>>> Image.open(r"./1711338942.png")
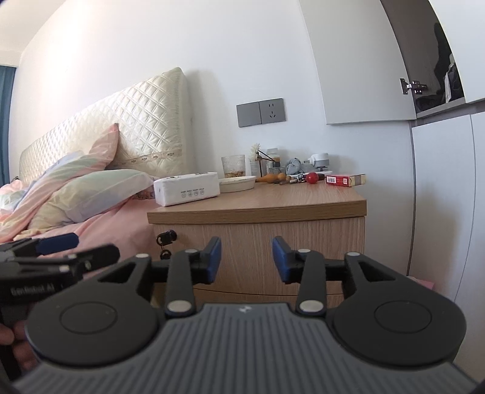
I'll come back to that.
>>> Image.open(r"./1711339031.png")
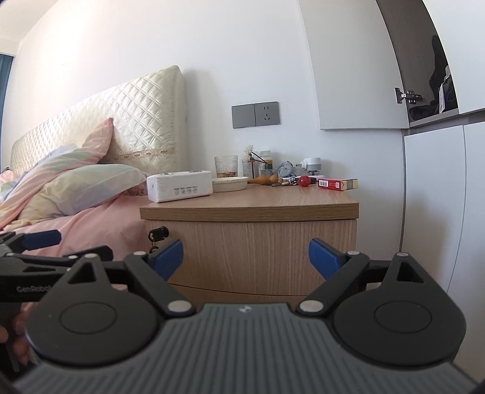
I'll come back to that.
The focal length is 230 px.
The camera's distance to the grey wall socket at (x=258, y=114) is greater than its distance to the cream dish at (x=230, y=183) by 0.214 m.
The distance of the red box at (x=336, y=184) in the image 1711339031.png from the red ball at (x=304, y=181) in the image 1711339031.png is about 0.118 m.
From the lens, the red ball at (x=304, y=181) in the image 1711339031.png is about 0.567 m away.
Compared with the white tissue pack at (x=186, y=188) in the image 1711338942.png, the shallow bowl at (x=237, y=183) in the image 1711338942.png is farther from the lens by 0.098 m.
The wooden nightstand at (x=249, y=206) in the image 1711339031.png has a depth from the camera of 0.366 m.
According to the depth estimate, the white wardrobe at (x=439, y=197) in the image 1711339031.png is 0.467 m from the camera.
